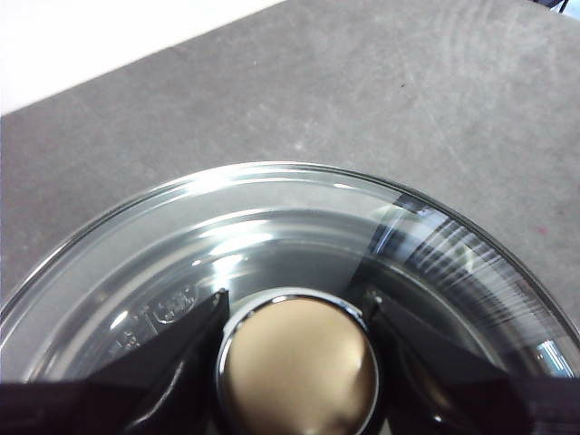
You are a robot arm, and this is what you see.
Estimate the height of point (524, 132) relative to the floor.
0.0 in
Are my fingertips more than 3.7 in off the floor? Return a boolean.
True
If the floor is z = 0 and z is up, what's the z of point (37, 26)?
3.4 in
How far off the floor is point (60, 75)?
0.7 in
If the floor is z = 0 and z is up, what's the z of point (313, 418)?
9.1 in
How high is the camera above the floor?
13.0 in
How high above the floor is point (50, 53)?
1.9 in
